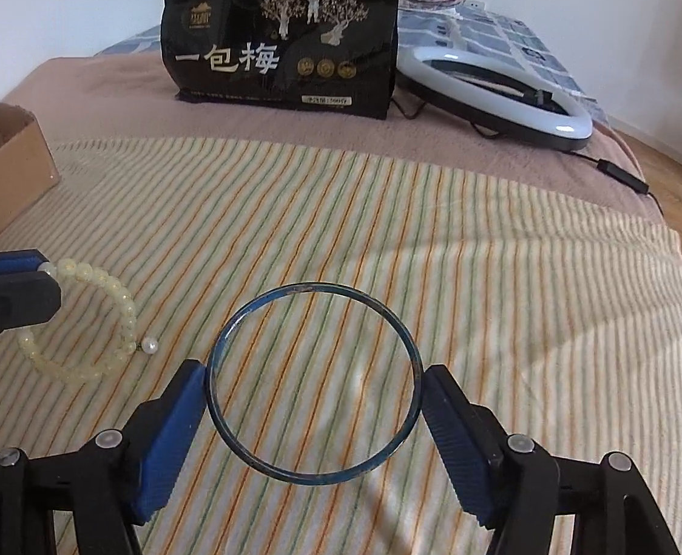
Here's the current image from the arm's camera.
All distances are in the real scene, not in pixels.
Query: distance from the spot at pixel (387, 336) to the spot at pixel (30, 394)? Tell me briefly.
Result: roughly 191 millimeters
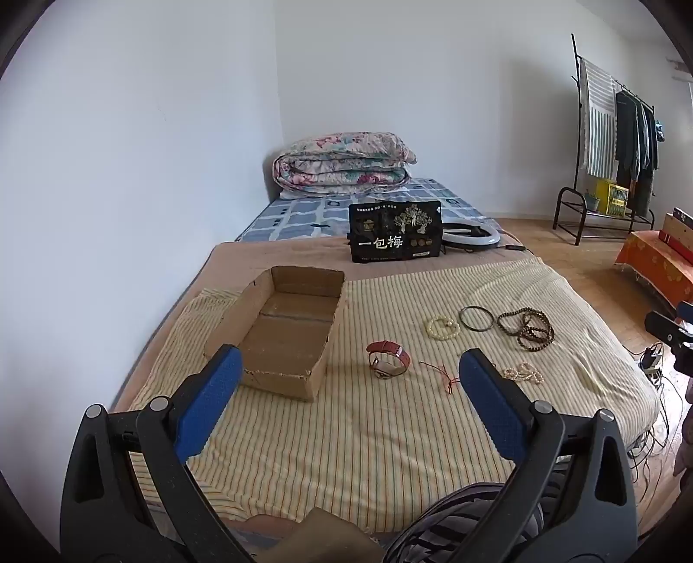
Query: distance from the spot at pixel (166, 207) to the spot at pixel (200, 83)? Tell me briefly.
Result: roughly 417 millimeters
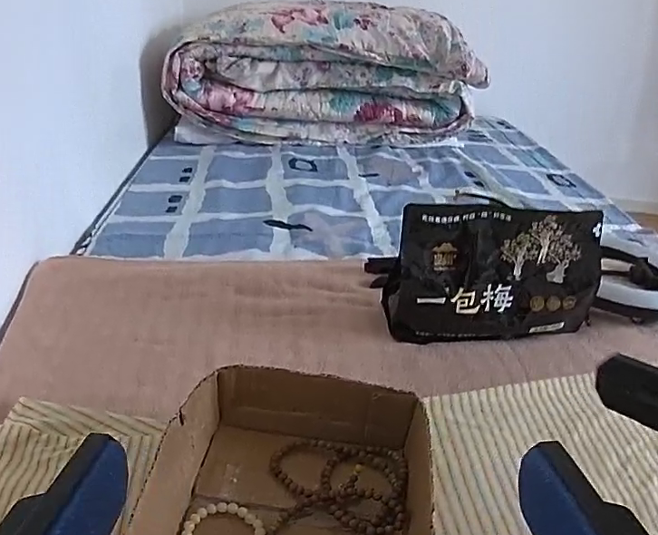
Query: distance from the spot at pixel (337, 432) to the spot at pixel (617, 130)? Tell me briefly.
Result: roughly 1861 millimeters
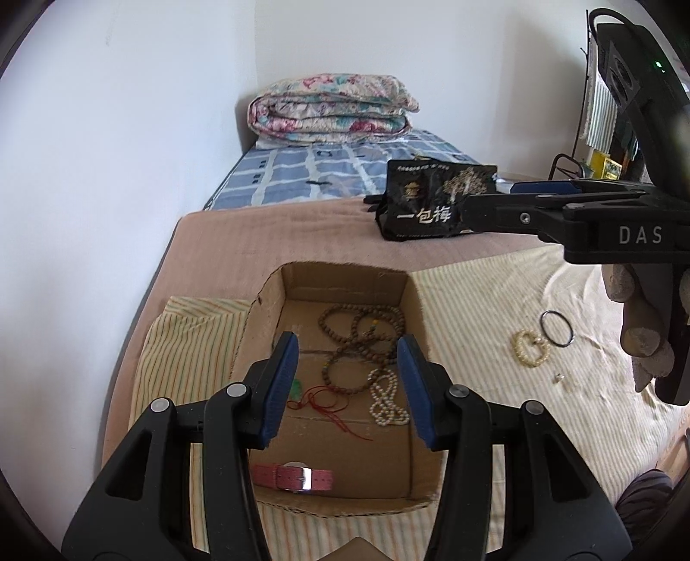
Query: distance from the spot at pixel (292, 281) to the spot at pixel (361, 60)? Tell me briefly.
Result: roughly 1515 millimeters
